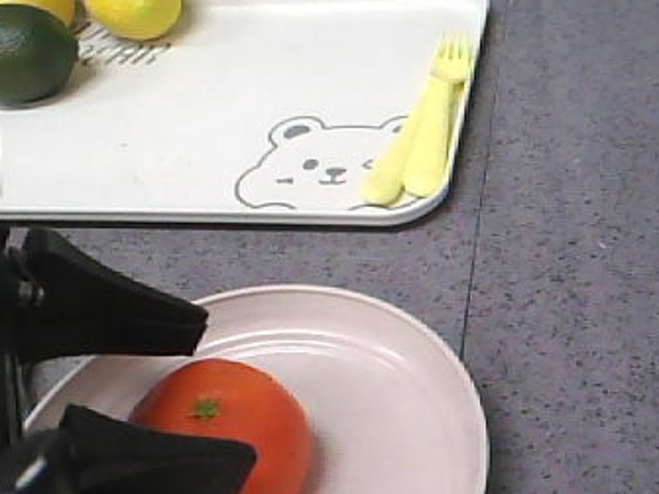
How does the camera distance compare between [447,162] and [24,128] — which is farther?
[24,128]

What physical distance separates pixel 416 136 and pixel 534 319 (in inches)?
6.13

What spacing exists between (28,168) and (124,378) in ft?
0.744

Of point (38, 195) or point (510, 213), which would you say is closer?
point (510, 213)

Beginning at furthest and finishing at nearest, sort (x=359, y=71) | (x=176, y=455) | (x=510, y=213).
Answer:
(x=359, y=71)
(x=510, y=213)
(x=176, y=455)

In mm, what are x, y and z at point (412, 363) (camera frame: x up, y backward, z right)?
(-50, -419, 36)

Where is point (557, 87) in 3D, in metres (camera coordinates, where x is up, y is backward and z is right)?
(0.100, -0.597, 0.143)

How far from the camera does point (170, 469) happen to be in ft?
1.001

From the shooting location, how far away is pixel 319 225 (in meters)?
0.531

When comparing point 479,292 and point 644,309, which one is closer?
point 644,309

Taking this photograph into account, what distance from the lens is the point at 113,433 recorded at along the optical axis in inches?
11.71

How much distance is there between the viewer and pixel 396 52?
2.155 ft

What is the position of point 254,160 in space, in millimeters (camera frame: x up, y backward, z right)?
(52, -583, -45)

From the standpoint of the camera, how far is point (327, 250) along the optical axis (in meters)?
0.514

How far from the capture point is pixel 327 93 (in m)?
0.629

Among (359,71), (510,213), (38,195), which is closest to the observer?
(510,213)

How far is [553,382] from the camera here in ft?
1.371

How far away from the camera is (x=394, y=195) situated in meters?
0.526

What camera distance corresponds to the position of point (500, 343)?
442mm

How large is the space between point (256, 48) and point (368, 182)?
0.201m

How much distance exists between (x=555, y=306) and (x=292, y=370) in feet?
0.418

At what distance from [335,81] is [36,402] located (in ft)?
0.942

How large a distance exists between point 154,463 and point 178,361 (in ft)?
0.526
